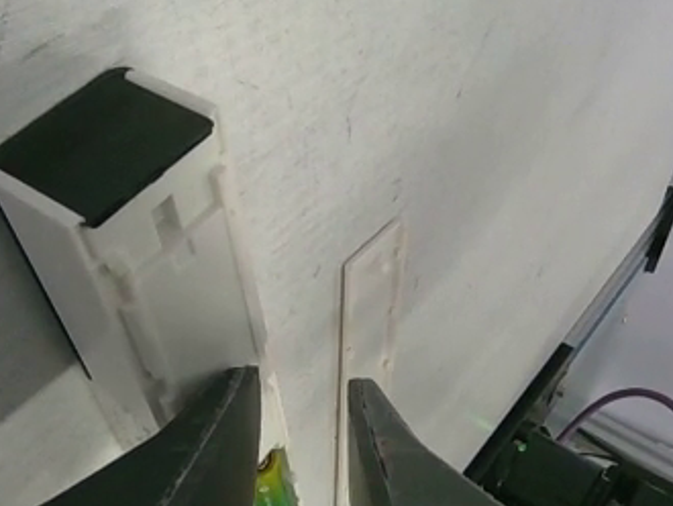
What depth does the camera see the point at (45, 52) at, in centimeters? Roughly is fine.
approximately 11 centimeters
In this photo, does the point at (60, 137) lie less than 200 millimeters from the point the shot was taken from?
yep
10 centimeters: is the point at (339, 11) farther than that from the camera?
yep
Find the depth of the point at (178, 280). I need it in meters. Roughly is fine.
approximately 0.12 meters
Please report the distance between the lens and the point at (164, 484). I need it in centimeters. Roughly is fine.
approximately 9 centimeters
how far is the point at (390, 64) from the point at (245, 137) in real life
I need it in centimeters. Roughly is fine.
approximately 5 centimeters
